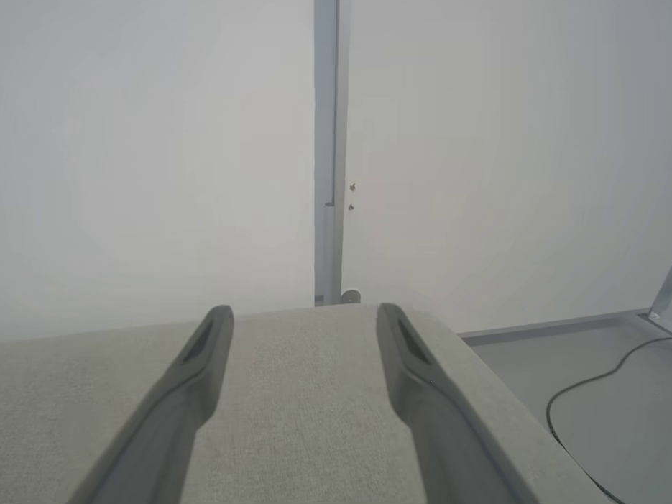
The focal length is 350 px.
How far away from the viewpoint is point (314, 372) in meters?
0.40

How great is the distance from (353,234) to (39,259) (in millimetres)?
529

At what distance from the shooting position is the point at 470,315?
85.0cm

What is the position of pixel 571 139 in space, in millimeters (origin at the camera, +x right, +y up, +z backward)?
(458, 220, -729)

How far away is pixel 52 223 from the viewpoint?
0.47 metres

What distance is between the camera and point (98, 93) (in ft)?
1.42

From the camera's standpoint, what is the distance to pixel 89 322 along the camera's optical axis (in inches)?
21.61

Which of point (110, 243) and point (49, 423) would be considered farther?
point (110, 243)

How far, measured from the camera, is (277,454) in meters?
0.30

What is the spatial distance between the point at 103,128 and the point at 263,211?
25.5 cm

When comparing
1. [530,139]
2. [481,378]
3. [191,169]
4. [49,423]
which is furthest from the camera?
[530,139]

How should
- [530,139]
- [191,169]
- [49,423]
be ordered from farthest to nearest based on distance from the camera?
[530,139], [191,169], [49,423]

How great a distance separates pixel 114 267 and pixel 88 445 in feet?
1.03

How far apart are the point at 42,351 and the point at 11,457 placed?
0.17m

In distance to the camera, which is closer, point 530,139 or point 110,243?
point 110,243

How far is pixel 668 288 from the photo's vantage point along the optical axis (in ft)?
3.25

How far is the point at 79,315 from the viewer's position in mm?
539

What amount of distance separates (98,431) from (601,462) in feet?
2.67

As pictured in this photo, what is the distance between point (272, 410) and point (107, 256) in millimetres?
373

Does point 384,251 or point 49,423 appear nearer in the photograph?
point 49,423

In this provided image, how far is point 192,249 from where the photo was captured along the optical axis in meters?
0.55

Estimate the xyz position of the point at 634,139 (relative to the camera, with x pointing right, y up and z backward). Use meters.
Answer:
(0.614, 0.231, -0.771)

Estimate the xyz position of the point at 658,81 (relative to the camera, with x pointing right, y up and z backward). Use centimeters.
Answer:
(63.3, 33.5, -72.9)
